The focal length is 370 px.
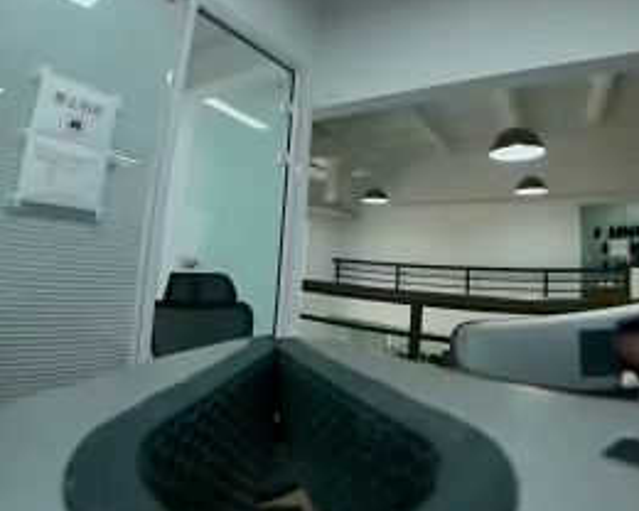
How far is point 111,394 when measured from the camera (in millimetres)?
78

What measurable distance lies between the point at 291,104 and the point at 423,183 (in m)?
5.201

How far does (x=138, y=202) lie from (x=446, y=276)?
6.390 m

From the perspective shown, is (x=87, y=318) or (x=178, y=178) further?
(x=178, y=178)

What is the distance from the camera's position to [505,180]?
6.384m

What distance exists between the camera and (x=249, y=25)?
1857 millimetres

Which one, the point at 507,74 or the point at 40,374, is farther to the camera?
the point at 507,74

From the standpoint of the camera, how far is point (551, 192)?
6232mm

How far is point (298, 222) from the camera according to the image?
7.931 ft

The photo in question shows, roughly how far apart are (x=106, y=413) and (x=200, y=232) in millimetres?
1898

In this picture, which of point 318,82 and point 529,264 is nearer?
point 318,82

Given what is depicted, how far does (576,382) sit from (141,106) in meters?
1.643

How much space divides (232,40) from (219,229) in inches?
43.99

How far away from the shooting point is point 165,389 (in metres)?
0.088

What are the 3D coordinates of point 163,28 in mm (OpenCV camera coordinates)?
(-723, -1034, 1394)

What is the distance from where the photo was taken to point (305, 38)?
2.341 metres

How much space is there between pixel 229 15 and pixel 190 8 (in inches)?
11.61

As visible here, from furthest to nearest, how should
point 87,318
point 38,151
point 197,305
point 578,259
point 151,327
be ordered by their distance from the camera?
point 578,259
point 197,305
point 151,327
point 87,318
point 38,151

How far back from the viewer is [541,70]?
5.406ft

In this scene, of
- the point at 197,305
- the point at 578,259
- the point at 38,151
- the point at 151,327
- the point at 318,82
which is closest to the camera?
the point at 38,151

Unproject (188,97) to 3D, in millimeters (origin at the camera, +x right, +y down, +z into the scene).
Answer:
(-664, -783, 1664)

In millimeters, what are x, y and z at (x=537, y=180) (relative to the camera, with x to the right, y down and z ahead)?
(3752, -1111, 5915)

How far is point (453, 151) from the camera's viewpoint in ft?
22.314
